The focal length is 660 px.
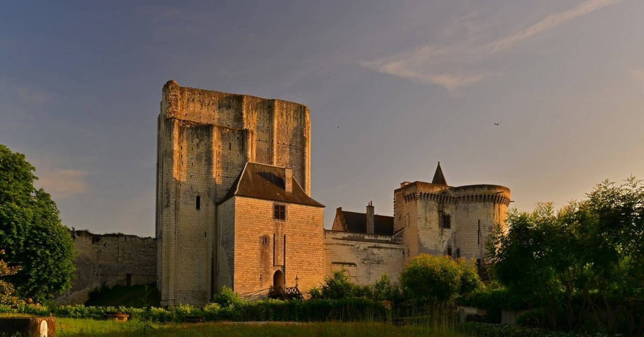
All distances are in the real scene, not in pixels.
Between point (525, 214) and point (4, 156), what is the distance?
86.4ft

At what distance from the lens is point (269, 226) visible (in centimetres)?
3975

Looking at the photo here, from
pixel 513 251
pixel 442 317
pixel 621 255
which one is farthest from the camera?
pixel 513 251

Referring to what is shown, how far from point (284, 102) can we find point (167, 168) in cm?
1092

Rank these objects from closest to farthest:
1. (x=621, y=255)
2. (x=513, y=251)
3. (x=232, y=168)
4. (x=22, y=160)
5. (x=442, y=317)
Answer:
1. (x=442, y=317)
2. (x=621, y=255)
3. (x=513, y=251)
4. (x=22, y=160)
5. (x=232, y=168)

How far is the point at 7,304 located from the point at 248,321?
401 inches

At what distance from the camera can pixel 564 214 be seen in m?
25.6

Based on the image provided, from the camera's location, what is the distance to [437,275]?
3825cm

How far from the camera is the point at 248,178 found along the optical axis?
41.6 m

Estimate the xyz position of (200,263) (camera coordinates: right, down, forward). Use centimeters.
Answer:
(-757, 591, 4119)

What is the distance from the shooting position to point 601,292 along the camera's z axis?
2428 cm

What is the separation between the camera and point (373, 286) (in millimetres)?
41594

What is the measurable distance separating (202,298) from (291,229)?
6.96 m

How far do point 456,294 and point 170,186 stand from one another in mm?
19263

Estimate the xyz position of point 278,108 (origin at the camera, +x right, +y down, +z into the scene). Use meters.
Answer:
(-3.14, -4.34, 47.97)

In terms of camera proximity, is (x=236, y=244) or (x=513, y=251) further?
(x=236, y=244)

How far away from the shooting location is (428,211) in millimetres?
48375

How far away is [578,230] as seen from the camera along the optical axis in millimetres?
24156

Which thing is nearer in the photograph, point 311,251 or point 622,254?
point 622,254

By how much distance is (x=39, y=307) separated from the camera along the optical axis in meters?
27.5

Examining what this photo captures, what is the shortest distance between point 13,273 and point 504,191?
112 ft

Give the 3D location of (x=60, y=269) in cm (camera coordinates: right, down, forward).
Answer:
(-1349, 521, 3400)

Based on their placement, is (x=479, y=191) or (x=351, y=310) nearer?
(x=351, y=310)
